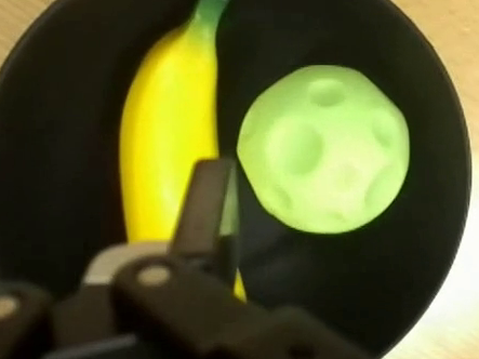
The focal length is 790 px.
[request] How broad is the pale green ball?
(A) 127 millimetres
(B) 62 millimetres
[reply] B
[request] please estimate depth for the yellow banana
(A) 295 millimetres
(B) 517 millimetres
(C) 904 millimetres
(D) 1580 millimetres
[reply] A
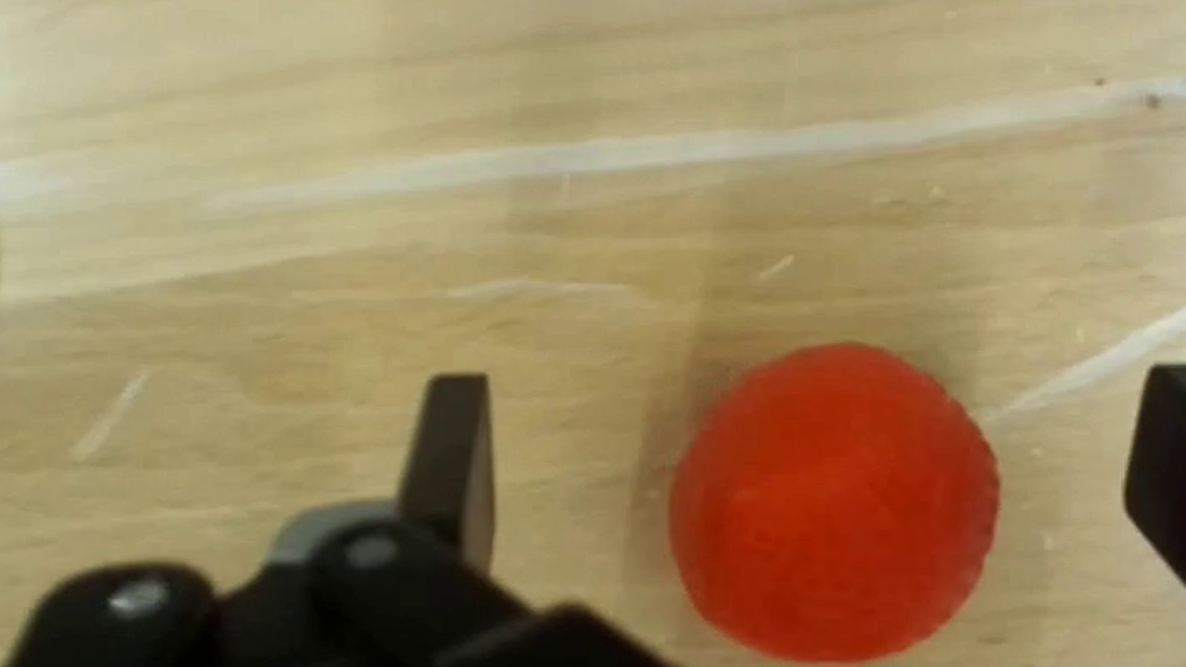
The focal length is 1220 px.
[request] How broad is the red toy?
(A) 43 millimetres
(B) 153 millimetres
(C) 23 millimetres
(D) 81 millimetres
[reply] A
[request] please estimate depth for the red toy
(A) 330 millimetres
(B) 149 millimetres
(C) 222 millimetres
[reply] B
